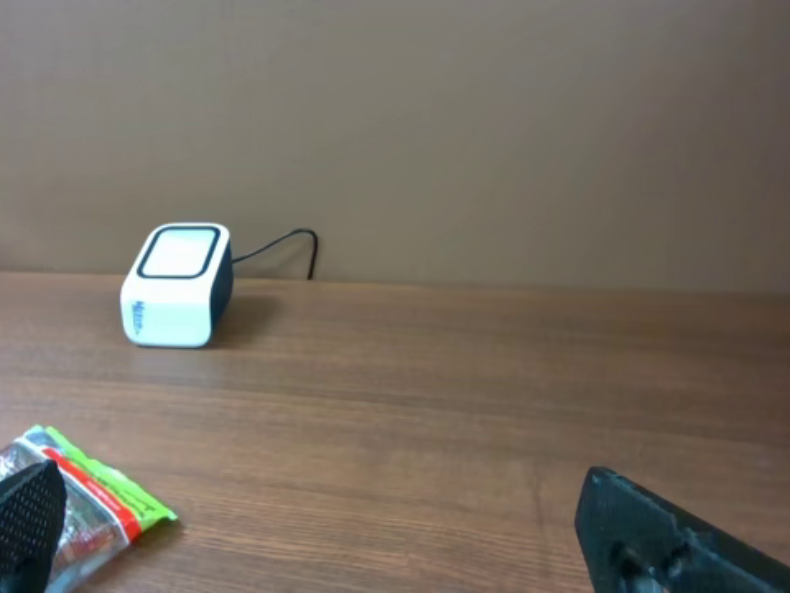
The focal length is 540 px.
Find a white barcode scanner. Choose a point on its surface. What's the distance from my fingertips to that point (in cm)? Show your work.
Where the fingertips would meet: at (319, 490), depth: about 9.5 cm
White barcode scanner: at (178, 285), depth: about 49.7 cm
Ahead = object depth - fingertip depth = 49.7 - 9.5 = 40.2 cm
Right of the fingertips: about -13.2 cm
Down from the fingertips: about -4.3 cm
Total distance = sqrt(ahead^2 + right^2 + down^2) = sqrt(40.2^2 + (-13.2)^2 + (-4.3)^2) = 42.5 cm
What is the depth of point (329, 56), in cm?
53.7
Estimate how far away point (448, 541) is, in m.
0.304
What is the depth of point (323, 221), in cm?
61.6
